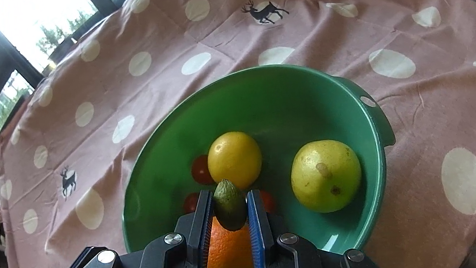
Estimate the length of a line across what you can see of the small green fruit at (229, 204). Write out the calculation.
Actual size ≈ 3.0 cm
Endpoints: (226, 179), (233, 231)
Size in pixels = sqrt((233 - 226)^2 + (231 - 179)^2) = 52 px
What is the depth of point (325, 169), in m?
0.135
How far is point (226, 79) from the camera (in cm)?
21.1
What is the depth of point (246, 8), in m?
0.454
